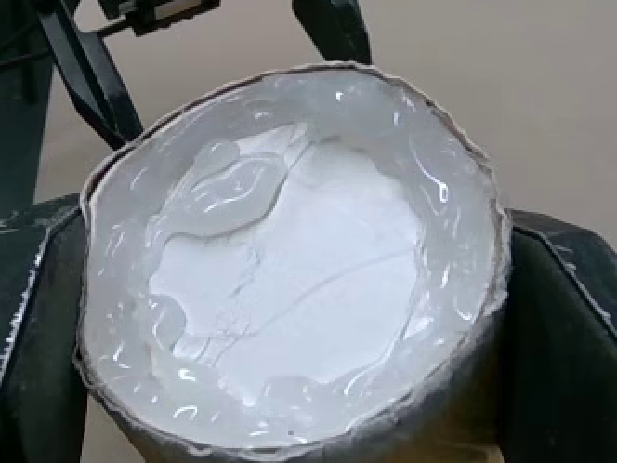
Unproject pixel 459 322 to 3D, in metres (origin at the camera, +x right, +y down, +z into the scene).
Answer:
(0.016, 0.010, 0.081)

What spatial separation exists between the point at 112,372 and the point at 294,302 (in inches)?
0.92

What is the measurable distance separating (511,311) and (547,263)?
0.42 inches

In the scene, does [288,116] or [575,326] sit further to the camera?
[288,116]

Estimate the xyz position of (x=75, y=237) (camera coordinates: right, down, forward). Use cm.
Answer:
(-3.0, 0.1, 9.2)

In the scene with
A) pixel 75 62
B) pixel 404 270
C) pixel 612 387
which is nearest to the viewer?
pixel 612 387

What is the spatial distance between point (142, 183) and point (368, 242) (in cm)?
3.3

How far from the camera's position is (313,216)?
98 mm

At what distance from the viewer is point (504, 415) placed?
0.093 metres

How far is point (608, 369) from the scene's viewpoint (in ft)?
0.225

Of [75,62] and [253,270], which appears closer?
[253,270]

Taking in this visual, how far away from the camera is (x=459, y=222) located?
0.089m

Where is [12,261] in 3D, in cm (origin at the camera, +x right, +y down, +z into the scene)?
(-3.3, 0.3, 7.8)

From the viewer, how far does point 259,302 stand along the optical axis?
0.301 feet

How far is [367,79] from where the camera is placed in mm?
102

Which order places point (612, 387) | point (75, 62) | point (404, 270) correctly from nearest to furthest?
point (612, 387), point (404, 270), point (75, 62)

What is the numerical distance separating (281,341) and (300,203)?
2.1 centimetres

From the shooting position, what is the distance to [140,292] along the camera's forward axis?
0.094 meters

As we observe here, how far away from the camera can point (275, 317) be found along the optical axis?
0.296ft

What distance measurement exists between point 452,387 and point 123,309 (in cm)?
4.1

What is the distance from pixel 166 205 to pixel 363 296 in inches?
1.23

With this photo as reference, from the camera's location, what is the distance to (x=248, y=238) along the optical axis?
98 mm

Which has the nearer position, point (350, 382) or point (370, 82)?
point (350, 382)
